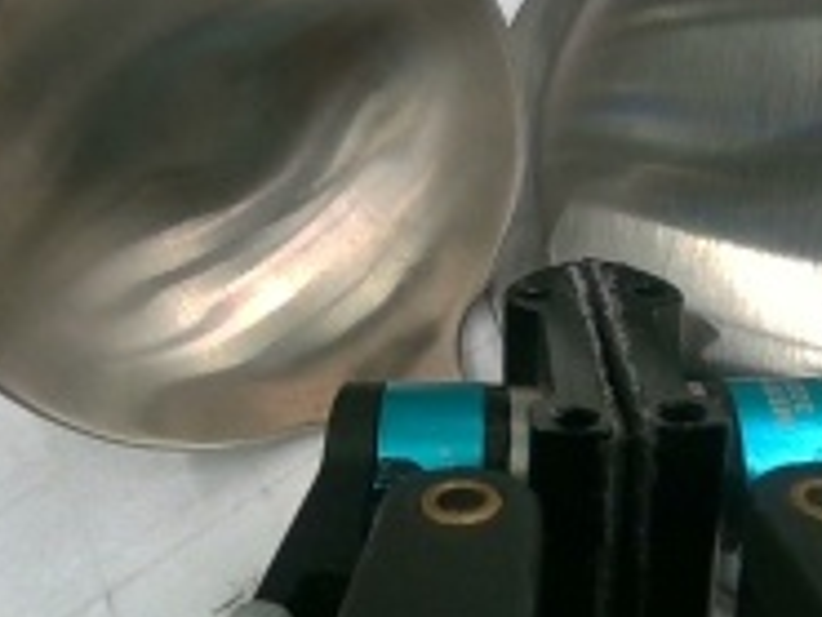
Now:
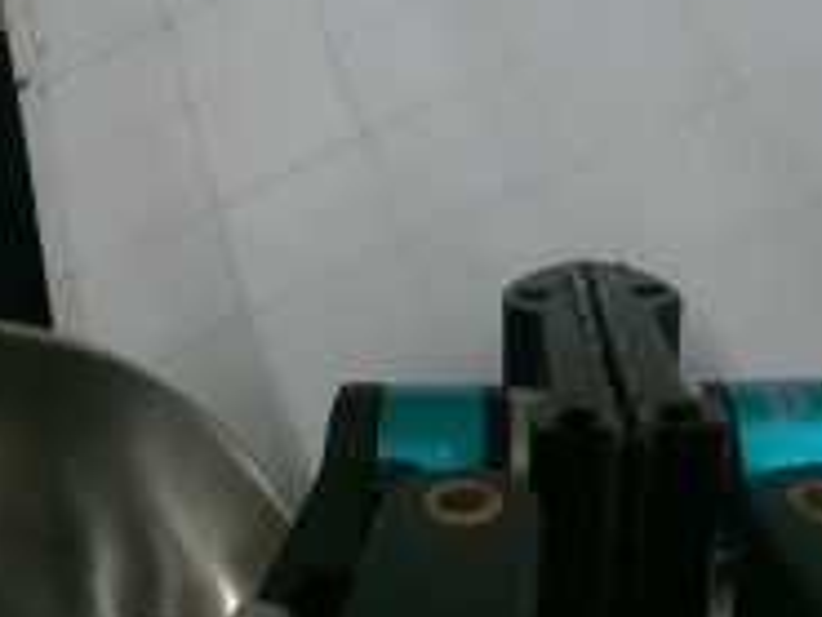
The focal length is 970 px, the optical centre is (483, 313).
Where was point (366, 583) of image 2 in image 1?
on the gripper
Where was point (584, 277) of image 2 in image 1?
on the gripper
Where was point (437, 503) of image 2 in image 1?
on the gripper
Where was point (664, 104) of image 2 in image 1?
out of view
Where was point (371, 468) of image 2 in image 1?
on the gripper
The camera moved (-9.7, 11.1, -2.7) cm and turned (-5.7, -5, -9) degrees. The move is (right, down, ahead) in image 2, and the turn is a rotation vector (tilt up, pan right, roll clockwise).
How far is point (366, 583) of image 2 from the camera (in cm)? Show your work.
Same point in image 1: it moves with the camera, so can't triangulate
Estimated depth ~ 6.0 cm
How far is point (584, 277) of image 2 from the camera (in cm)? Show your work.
Same point in image 1: it moves with the camera, so can't triangulate
Estimated depth ~ 9.5 cm
